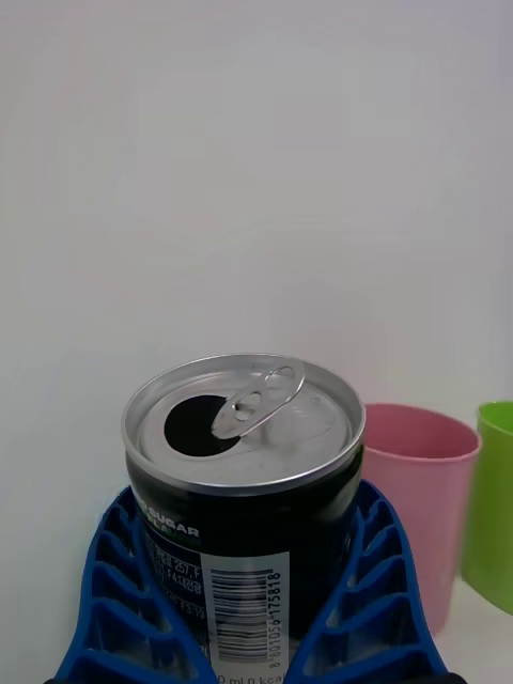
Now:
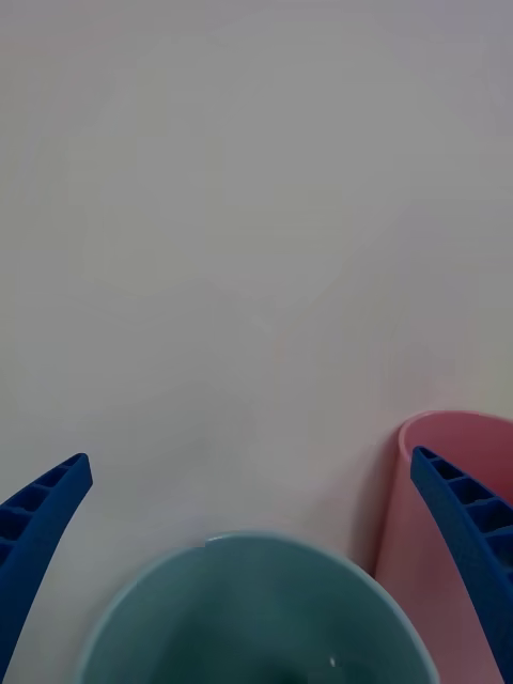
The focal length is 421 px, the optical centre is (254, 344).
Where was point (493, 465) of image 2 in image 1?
[412, 444]
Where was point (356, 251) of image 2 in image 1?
[282, 278]
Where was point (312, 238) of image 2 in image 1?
[250, 269]
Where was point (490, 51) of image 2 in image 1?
[362, 155]
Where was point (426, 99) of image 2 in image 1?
[322, 184]
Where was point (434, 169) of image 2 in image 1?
[333, 226]
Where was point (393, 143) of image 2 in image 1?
[302, 211]
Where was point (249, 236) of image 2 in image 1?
[208, 267]
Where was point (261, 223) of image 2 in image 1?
[216, 259]
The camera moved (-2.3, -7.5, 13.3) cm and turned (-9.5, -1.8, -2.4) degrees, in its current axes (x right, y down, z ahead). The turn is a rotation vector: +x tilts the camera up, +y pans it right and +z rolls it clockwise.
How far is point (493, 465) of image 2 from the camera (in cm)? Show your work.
Same point in image 1: (412, 444)
Lens distortion: small
Corrected for the turn = (412, 444) rotated by (9.5, 1.8, 2.4) degrees = (420, 380)
Shift in y = 380 - 465 = -85 px
Pixels from centre = 380 - 344 = 36 px
Depth = (focal length × move down - pixels from centre × move ahead) / shift = (421 × (-7.5) - 36 × 13.3) / (-85) = (-3157.5 - 478.8) / (-85) = -3636.3 / (-85) = 42.8 cm
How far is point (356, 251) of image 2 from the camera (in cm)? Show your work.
Same point in image 1: (282, 278)
Lens distortion: small
Corrected for the turn = (282, 278) rotated by (9.5, 1.8, 2.4) degrees = (301, 205)
Shift in x = 301 - 356 = -55 px
Pixels from centre = 301 - 254 = 47 px
Depth = (focal length × move right - pixels from centre × move ahead) / shift = (421 × (-2.3) - 47 × 13.3) / (-55) = (-968.3 - 625.1) / (-55) = -1593.4 / (-55) = 29.0 cm
